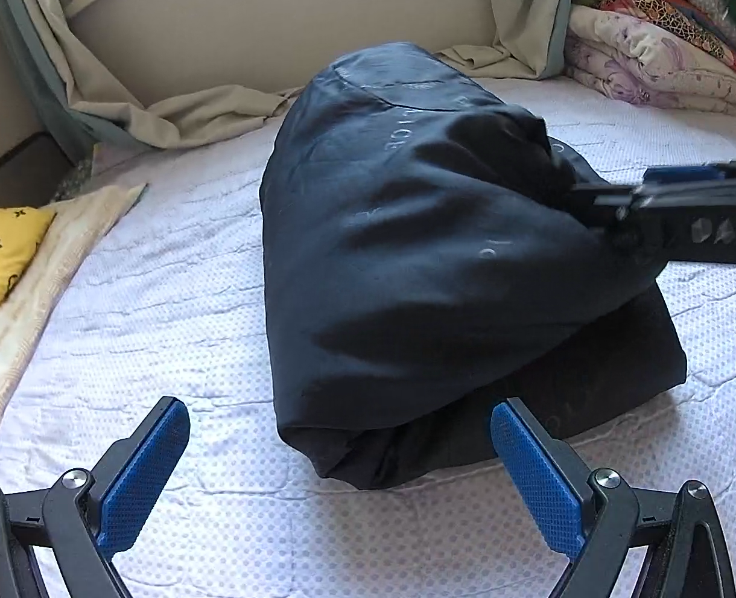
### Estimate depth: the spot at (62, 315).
about 39.8 cm

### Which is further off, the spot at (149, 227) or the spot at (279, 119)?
the spot at (279, 119)

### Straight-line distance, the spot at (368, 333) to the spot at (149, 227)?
about 51.8 cm

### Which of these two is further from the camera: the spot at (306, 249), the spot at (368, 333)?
the spot at (306, 249)

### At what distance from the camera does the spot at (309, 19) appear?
about 71.6 cm

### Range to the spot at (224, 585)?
about 16.1 cm

